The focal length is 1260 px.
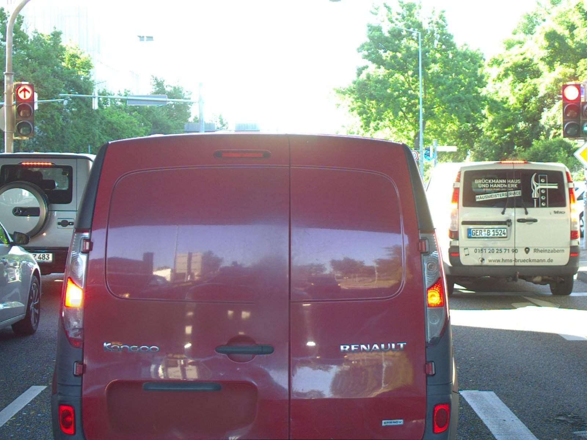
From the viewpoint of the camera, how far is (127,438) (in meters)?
5.05

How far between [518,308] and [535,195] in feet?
5.19

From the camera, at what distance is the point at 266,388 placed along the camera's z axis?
5.07m

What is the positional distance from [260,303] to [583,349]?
754cm

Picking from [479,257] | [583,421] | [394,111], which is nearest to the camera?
[583,421]

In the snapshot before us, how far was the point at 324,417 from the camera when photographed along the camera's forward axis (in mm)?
5085

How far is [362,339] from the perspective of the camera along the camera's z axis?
511 cm

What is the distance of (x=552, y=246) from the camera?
1637 cm

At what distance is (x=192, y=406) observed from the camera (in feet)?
16.8

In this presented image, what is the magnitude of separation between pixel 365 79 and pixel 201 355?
70.1 m

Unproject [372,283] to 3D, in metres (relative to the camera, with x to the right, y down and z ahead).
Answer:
(0.33, 0.26, 5.14)

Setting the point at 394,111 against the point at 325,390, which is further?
the point at 394,111

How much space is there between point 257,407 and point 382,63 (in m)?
71.0

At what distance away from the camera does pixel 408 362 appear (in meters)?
5.11

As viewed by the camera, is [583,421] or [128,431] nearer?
[128,431]

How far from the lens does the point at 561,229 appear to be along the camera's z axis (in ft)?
53.7

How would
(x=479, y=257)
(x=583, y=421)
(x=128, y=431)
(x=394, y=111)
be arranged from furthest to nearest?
(x=394, y=111)
(x=479, y=257)
(x=583, y=421)
(x=128, y=431)

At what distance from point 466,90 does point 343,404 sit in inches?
2592

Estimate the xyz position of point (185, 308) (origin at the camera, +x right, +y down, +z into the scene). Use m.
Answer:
(-0.44, 0.36, 5.09)

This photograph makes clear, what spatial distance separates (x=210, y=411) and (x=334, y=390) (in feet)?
1.66

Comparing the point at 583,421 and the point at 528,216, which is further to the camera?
the point at 528,216

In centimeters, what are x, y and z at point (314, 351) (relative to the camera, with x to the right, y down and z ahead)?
(8, 53, 507)

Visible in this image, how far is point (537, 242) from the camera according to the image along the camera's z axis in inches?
644
